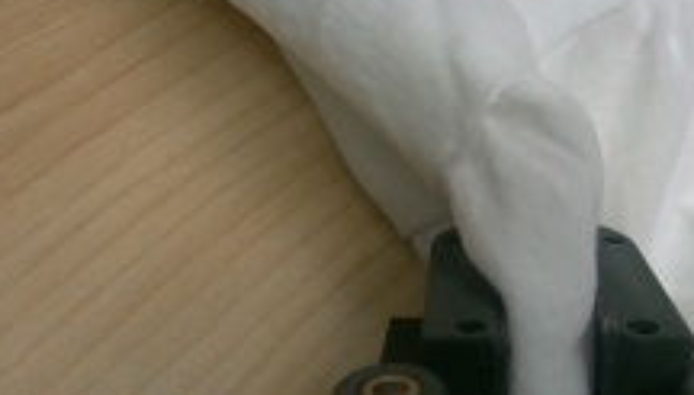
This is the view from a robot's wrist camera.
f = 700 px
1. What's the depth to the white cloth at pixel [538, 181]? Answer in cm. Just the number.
9.0
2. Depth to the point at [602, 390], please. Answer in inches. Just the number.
2.9
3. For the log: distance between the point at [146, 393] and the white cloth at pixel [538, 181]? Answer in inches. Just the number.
2.7
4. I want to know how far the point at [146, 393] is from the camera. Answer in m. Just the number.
0.111
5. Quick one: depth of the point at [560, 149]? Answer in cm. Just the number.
9.2
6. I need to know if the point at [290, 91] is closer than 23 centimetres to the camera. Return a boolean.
true
